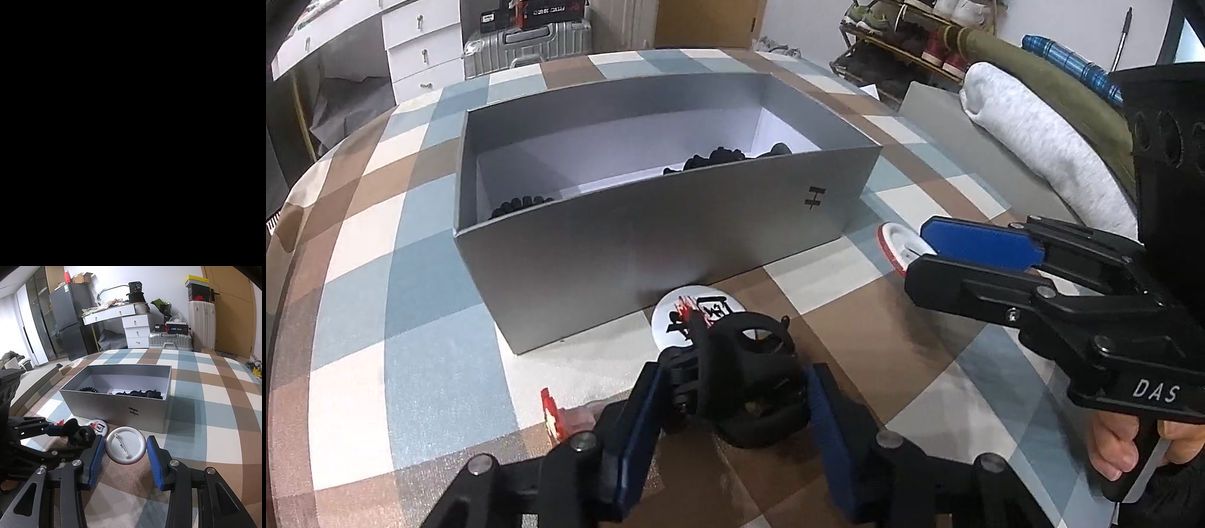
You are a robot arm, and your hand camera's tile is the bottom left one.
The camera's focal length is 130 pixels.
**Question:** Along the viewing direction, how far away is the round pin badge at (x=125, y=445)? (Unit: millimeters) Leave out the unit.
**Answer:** 117

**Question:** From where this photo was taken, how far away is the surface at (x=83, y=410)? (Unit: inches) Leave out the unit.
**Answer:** 8.5

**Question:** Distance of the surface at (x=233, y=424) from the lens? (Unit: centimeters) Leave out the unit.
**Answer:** 16.3

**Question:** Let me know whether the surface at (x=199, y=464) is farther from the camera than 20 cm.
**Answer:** Nope.

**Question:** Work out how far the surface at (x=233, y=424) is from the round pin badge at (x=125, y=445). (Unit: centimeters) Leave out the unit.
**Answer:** 19.2

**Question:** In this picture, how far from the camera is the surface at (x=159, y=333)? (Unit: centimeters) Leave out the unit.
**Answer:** 121.2

